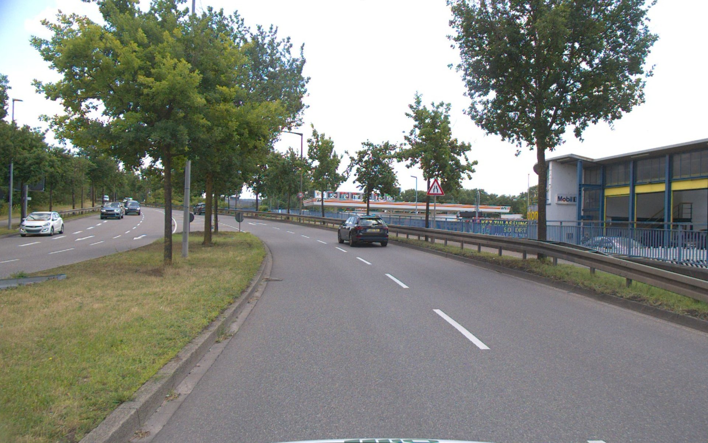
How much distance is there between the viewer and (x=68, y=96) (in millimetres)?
14064

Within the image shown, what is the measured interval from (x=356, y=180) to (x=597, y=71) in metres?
26.3

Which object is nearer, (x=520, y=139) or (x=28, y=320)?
(x=28, y=320)

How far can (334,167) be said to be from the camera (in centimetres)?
5151

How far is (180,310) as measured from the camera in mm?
8303

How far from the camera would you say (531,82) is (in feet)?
56.5

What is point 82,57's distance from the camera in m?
13.3

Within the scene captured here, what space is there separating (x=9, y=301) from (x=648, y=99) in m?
14.5

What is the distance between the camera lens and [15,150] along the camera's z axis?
35.4m

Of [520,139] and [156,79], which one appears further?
[520,139]

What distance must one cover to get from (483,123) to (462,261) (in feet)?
13.7

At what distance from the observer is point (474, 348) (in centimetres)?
686

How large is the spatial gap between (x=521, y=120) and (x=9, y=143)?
97.5 feet

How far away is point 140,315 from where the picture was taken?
8.11 m

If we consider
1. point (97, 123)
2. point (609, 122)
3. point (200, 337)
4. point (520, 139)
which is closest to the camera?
point (200, 337)

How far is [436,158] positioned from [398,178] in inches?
406

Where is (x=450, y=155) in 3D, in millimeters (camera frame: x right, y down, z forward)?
(4119, -2716, 27190)

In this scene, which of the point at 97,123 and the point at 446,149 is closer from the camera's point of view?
the point at 97,123

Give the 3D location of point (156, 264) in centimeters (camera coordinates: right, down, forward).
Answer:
(-541, 119, 1585)

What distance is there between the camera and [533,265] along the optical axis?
14969 mm

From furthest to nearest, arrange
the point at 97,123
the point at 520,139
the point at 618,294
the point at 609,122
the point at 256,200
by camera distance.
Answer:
the point at 256,200 → the point at 520,139 → the point at 609,122 → the point at 97,123 → the point at 618,294

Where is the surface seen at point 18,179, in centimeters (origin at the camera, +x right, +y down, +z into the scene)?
(-2496, -267, 4359)

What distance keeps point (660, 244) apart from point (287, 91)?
15134 millimetres
